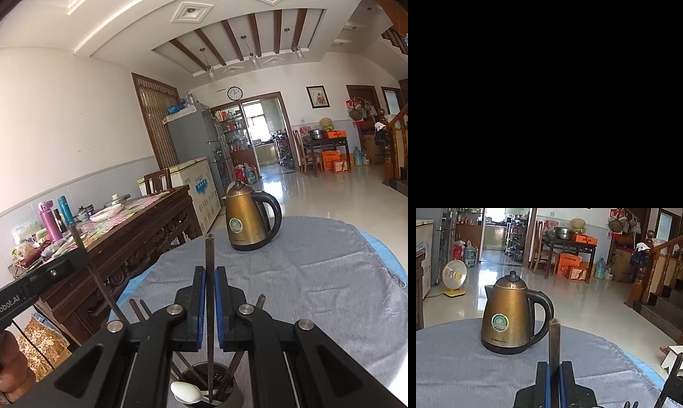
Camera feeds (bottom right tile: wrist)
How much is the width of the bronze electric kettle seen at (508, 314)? 20.5 cm or so.
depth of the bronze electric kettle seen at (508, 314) 65.1 cm or so.
